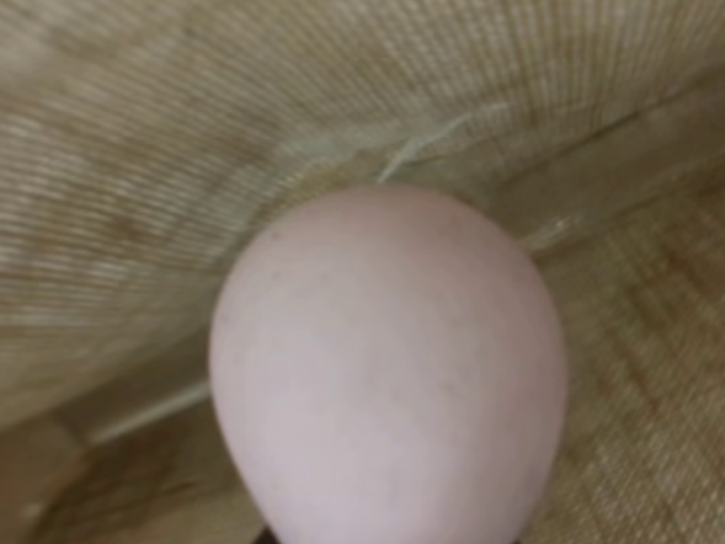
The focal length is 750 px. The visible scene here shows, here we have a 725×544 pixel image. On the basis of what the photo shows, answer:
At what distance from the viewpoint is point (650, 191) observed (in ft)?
0.772

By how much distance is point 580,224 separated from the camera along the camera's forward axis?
240 millimetres

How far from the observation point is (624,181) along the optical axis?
23.6 centimetres

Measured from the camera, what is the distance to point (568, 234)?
0.241 meters
